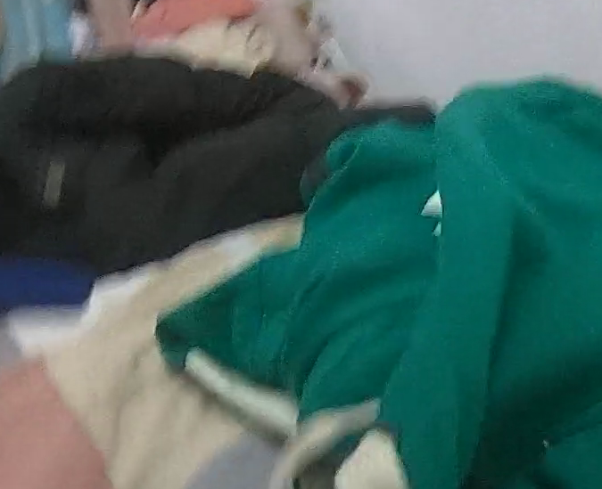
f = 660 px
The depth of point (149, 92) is 89.5 centimeters.
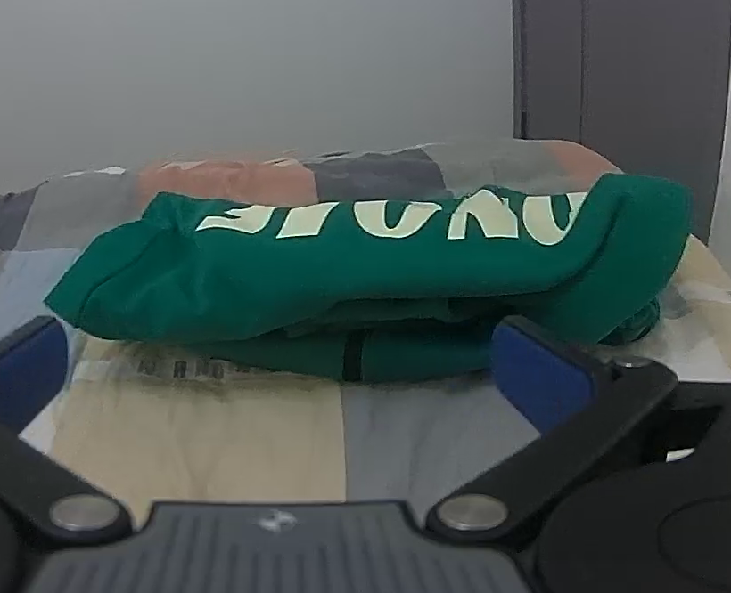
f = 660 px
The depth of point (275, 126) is 182.8 centimeters.
